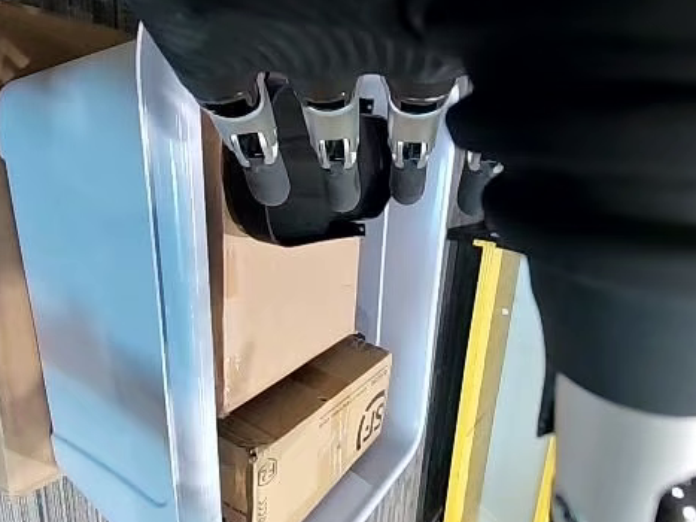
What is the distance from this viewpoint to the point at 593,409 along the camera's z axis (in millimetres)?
64

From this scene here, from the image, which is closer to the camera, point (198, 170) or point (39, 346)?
point (198, 170)

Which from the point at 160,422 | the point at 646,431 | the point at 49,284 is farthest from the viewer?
the point at 49,284

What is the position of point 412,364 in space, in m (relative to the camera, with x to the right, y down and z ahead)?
(0.079, 0.129, 0.562)

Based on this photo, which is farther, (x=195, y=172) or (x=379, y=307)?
(x=379, y=307)

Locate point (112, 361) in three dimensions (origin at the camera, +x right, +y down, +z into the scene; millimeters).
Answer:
(-173, 75, 342)

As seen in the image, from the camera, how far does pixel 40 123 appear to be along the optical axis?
34.4cm

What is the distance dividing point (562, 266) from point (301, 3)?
0.053 meters

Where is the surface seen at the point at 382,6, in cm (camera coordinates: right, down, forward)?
(0.5, -3.5, 6.7)

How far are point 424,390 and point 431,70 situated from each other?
20.40 inches

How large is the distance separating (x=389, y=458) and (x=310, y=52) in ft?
1.820

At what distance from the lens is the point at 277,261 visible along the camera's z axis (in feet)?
1.289

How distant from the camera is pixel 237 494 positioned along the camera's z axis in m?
0.381

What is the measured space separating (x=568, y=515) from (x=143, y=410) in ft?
1.040

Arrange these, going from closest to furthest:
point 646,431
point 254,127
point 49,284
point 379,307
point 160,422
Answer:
point 646,431 → point 254,127 → point 160,422 → point 49,284 → point 379,307

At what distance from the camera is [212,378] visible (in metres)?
0.265

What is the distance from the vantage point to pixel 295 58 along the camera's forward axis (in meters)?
0.089

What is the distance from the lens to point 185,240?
23.7cm

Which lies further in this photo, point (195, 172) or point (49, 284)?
point (49, 284)

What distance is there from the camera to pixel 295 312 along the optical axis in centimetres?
43.0

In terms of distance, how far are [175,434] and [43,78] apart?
269 millimetres

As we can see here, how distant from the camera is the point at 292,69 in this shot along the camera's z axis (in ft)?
0.308

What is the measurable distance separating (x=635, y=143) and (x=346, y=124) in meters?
0.104
